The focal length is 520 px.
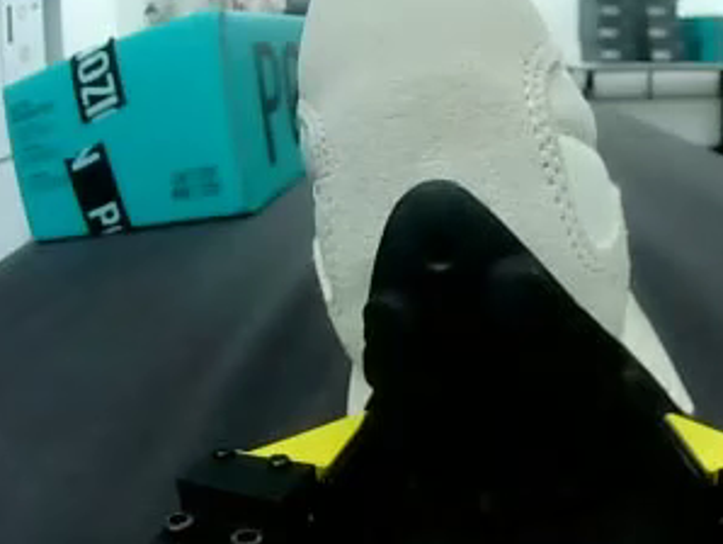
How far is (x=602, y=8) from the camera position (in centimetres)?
220.9

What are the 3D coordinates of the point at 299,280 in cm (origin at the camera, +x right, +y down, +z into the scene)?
(-3.2, 0.5, 26.4)

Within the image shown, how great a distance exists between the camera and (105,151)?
0.400 meters

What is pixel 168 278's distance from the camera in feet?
0.995

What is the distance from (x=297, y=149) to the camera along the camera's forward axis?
485 millimetres

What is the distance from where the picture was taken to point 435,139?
9.5 cm

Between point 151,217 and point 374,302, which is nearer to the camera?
point 374,302

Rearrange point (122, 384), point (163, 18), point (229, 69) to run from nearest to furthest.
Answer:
point (122, 384) → point (229, 69) → point (163, 18)

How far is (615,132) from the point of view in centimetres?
50.4

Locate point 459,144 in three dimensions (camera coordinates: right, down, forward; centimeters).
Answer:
(1.8, -2.4, 9.5)

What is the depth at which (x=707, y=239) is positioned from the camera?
8.41 inches

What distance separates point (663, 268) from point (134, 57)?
1.302 ft

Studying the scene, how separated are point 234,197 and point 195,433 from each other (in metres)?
0.258

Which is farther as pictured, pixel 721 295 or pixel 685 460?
pixel 721 295

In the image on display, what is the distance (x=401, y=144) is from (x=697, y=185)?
0.296m

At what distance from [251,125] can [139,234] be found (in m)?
0.133

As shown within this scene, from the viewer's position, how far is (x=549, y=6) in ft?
8.454

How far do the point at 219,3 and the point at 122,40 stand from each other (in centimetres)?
320.6

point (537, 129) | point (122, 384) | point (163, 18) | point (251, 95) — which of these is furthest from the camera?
point (163, 18)

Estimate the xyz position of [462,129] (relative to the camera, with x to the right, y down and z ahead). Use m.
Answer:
(0.019, -0.027, 0.095)

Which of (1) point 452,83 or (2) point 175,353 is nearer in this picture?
(1) point 452,83

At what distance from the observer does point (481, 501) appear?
103 mm

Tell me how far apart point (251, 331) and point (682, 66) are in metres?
2.750
